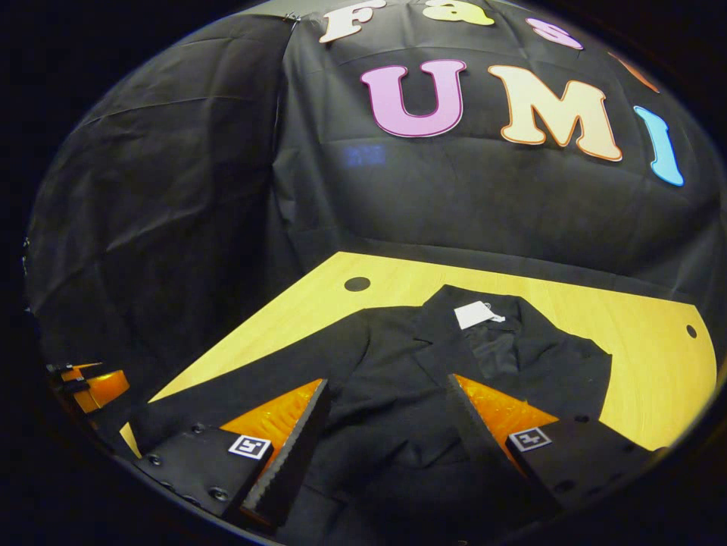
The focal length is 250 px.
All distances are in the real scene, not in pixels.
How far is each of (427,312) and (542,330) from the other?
18.9 cm

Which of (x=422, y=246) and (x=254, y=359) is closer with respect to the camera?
(x=254, y=359)

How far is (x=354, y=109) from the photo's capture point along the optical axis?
60.4 centimetres

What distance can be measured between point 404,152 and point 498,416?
0.713m

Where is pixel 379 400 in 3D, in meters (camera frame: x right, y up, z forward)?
(0.015, -0.155, 0.236)

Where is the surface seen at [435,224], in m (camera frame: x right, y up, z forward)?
(0.207, 0.162, 0.691)

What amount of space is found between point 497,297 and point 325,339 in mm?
308

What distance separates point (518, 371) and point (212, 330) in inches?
29.96

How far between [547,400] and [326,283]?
46.4 centimetres

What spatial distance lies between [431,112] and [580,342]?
68.4 centimetres

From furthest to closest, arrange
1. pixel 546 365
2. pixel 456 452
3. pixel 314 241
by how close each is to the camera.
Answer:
pixel 314 241 → pixel 546 365 → pixel 456 452

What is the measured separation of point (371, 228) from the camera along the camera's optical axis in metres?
0.792

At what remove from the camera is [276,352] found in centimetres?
32.8

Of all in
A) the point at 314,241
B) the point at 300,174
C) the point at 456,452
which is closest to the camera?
the point at 456,452

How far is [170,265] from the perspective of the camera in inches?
19.27

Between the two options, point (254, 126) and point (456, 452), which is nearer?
point (456, 452)

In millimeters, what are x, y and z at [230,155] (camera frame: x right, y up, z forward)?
(-396, 403, 587)

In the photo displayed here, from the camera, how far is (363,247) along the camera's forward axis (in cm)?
84.2

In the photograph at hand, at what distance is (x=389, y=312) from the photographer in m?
0.397

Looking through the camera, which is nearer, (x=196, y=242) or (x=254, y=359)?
(x=254, y=359)

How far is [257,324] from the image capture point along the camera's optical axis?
40.7 centimetres

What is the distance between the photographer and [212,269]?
62.3cm

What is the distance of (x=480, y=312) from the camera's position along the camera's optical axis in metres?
0.375
